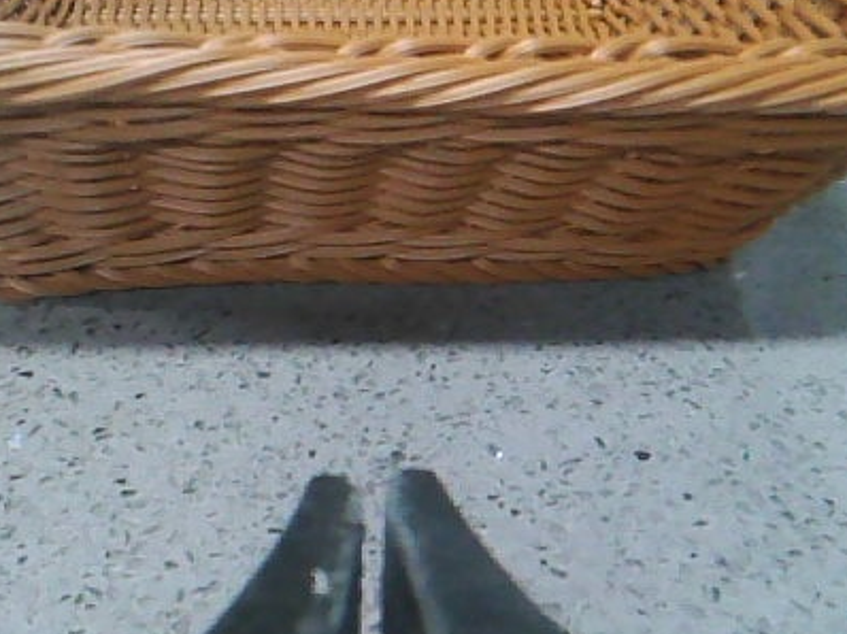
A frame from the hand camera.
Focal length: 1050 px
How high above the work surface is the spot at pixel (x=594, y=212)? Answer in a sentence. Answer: Relative to the work surface, the height of the spot at pixel (x=594, y=212) is 28 millimetres.
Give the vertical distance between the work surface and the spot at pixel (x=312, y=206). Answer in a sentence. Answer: Measured up from the work surface, the spot at pixel (x=312, y=206) is at 29 millimetres.
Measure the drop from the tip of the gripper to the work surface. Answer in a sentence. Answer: The fingertips are 38 millimetres off the work surface.
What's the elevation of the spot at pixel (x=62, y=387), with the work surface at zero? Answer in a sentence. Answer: Relative to the work surface, the height of the spot at pixel (x=62, y=387) is 0 millimetres.
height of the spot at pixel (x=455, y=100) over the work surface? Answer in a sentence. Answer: Relative to the work surface, the height of the spot at pixel (x=455, y=100) is 61 millimetres.
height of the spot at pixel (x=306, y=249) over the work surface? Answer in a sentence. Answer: Measured up from the work surface, the spot at pixel (x=306, y=249) is at 16 millimetres.
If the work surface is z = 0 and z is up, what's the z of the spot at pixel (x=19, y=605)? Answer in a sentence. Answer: Relative to the work surface, the height of the spot at pixel (x=19, y=605) is 0 millimetres.
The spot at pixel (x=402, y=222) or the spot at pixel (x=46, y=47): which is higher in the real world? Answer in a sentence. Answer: Of the spot at pixel (x=402, y=222) and the spot at pixel (x=46, y=47), the spot at pixel (x=46, y=47) is higher.
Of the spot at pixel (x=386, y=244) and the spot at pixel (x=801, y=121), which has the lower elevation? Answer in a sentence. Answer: Of the spot at pixel (x=386, y=244) and the spot at pixel (x=801, y=121), the spot at pixel (x=386, y=244) is lower.
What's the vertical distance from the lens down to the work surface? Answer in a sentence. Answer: The camera is 132 millimetres above the work surface.
